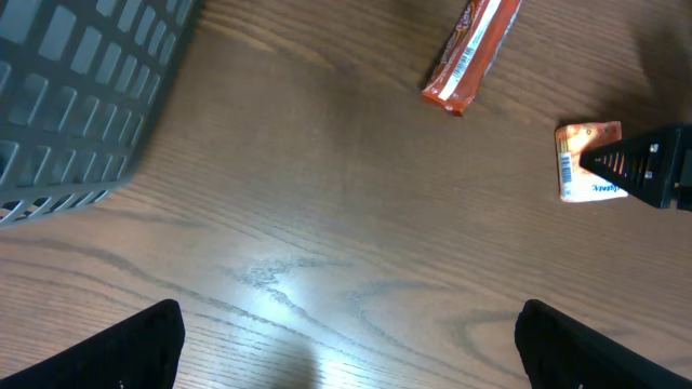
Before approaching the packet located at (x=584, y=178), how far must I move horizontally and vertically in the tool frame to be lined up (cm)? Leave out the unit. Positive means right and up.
23.0, -6.2
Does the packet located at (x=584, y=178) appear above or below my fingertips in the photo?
above
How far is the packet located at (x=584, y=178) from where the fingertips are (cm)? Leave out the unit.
33.9
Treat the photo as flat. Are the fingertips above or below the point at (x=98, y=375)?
above
